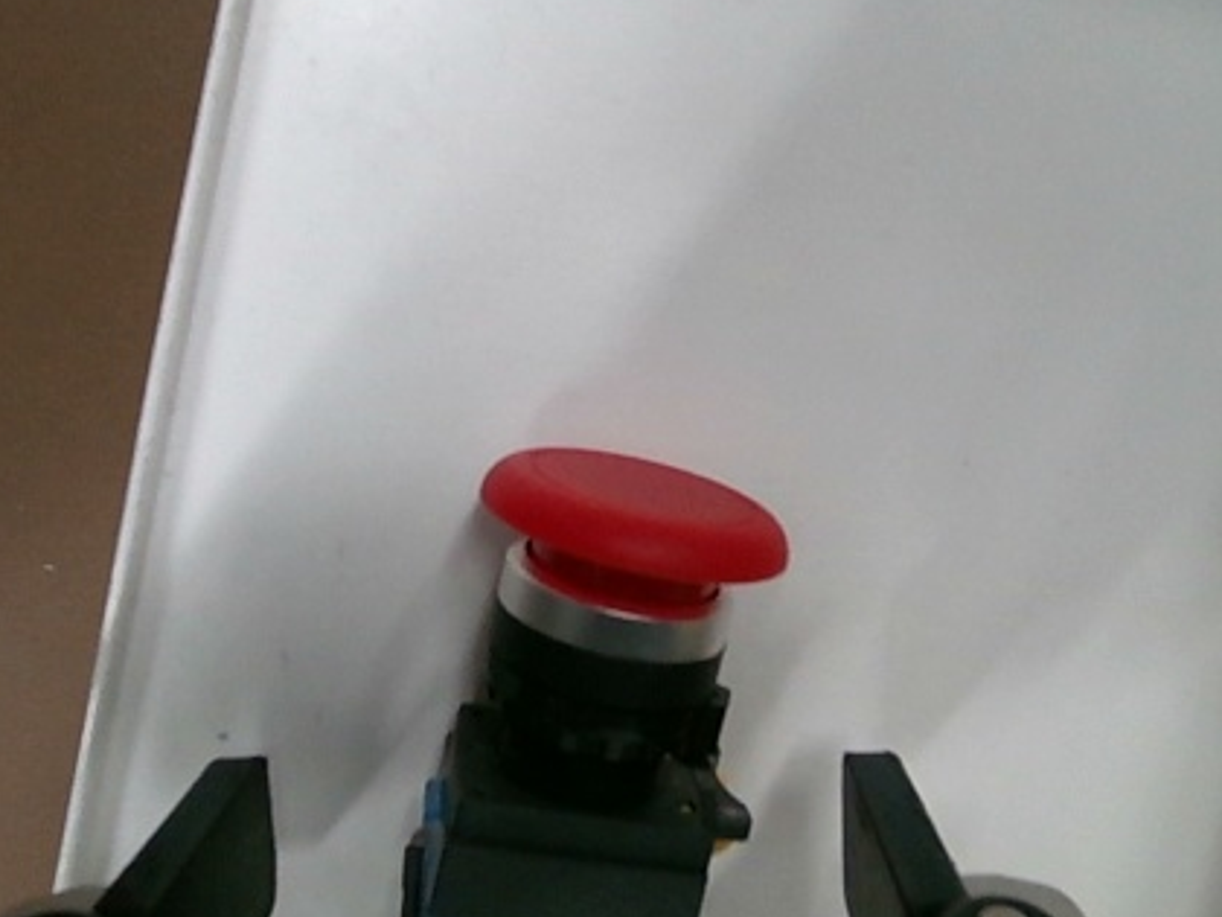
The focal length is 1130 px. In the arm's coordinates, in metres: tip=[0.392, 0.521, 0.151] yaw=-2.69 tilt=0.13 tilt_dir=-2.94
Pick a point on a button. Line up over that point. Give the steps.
Button: at (600, 679)
Where the gripper would land: (555, 787)
Gap right in the image ≈ 0.004 m
Gap up in the image ≈ 0.029 m
Image right, in the arm's axes = (cos(yaw), sin(yaw)) = (cos(-2.69), sin(-2.69)) = (-0.900, -0.436)
Image up, in the arm's axes = (-sin(yaw), cos(yaw)) = (0.436, -0.900)
Move = gap right × image right + gap up × image up = 0.004 × (-0.900, -0.436) + 0.029 × (0.436, -0.900) = (0.009, -0.028) m
Goal = tip + move = (0.392, 0.521) + (0.009, -0.028) = (0.401, 0.493) m
Distance to move = √(0.009² + (-0.028)²) = 0.029 m
Lined up before the move (within 0.02 m)? 0.029 ≥ 0.02, so no
